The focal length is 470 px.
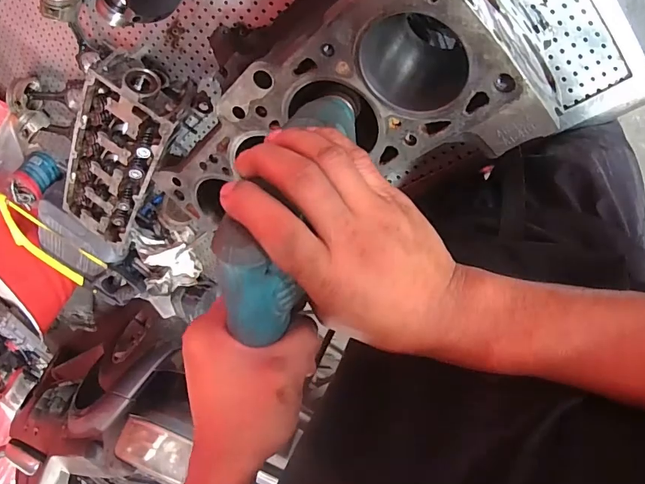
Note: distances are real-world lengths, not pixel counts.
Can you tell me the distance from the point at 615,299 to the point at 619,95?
1.186 ft

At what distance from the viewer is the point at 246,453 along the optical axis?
0.237m

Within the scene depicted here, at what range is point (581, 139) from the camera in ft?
1.633

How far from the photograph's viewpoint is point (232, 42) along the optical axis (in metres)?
0.573

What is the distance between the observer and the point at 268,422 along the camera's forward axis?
0.781 ft

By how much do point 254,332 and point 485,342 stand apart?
0.420 ft

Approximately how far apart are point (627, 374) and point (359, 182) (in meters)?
0.191

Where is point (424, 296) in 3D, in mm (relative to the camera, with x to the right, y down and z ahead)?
(56, 30, 248)

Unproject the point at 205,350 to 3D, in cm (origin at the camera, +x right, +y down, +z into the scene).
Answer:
(-6.7, 6.1, 25.1)

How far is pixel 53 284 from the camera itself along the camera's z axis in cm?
110.7

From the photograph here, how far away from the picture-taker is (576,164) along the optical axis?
44.9 centimetres

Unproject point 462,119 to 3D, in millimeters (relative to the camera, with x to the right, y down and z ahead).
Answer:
(93, -83, 295)

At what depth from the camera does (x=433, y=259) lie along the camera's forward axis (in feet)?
0.836

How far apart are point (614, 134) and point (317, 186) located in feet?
1.595

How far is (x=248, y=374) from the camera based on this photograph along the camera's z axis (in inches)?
9.46

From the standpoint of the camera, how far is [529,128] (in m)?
0.278

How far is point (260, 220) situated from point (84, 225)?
81.1 cm
